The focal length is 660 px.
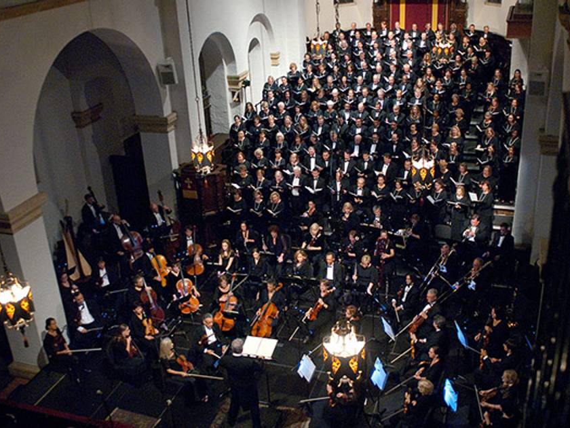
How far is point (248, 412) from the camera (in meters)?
9.24

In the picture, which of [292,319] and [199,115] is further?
[199,115]

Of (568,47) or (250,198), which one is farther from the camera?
(250,198)

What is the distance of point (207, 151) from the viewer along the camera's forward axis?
12307 millimetres

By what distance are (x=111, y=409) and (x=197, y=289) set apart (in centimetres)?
317

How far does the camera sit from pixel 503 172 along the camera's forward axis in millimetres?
13721

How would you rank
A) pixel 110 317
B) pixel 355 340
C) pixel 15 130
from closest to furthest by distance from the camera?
pixel 355 340
pixel 15 130
pixel 110 317

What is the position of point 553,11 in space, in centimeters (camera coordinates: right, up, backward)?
(432, 325, -1061)

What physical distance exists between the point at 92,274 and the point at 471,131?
9.82 m

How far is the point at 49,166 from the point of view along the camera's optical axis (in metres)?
13.6

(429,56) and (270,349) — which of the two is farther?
(429,56)

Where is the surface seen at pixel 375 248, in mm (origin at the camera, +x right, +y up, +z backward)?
(1583, -610, -11537)

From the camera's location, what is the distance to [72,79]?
14.0 metres

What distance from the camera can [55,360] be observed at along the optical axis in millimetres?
10026

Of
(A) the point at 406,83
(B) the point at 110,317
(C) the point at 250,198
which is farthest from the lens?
(A) the point at 406,83

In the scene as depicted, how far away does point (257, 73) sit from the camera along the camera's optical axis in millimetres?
19855

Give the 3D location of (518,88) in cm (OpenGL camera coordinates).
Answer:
(568, 304, -1600)

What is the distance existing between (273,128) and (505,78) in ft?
26.6

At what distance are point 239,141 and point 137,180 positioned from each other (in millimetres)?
2584

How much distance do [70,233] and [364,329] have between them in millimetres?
5732

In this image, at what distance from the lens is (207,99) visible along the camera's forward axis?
59.2ft

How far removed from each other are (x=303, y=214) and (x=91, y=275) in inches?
162

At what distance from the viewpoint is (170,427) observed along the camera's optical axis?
905cm
